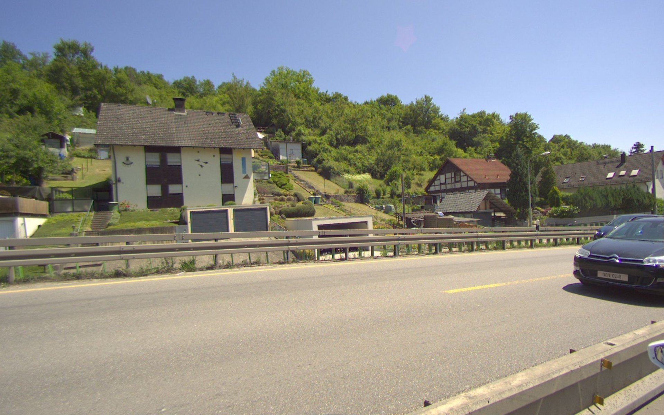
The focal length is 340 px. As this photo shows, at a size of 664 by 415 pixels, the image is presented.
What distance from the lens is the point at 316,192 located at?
44314 millimetres

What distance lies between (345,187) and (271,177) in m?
10.6

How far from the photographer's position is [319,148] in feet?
202

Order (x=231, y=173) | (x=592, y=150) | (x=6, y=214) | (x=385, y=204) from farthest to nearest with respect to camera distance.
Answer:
(x=592, y=150)
(x=385, y=204)
(x=231, y=173)
(x=6, y=214)

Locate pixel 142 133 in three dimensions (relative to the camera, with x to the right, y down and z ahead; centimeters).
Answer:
(-1735, -665, 3072)

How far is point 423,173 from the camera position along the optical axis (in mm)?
68765

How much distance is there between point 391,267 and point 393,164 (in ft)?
162

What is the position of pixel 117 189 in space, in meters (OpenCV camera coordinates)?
(-18.83, -1.69, 29.49)

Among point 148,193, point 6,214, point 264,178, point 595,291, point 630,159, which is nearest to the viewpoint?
point 595,291

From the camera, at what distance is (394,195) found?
1900 inches

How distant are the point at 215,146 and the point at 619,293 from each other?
3257 cm

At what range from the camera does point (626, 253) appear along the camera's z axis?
6.72 metres

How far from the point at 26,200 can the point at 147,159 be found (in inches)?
386

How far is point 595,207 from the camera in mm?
37437

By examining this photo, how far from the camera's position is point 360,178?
54878 mm

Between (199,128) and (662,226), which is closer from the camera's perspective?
(662,226)

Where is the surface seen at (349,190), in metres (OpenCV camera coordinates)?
(2.11, -2.58, 46.74)

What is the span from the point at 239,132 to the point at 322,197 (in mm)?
13068

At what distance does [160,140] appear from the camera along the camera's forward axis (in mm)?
30517

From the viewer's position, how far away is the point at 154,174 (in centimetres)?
3078

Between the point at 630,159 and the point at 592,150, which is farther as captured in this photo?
the point at 592,150

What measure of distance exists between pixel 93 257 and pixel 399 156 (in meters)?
63.9

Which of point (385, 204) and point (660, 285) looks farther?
point (385, 204)
